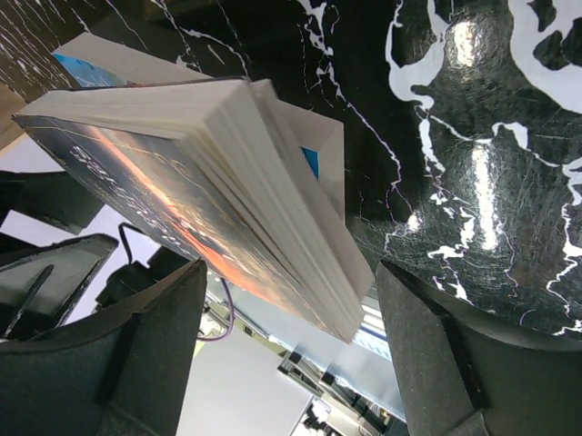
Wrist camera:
> Taking depth into account, what's the distance between pixel (x=76, y=262) and pixel (x=466, y=165)? Answer in centimeters.
about 21cm
> Distance between pixel (x=1, y=176) and pixel (x=175, y=79) please
Answer in centimeters.
about 18cm
> Pixel (x=348, y=17) is how far from the camera? Answer in centimeters.
about 12cm
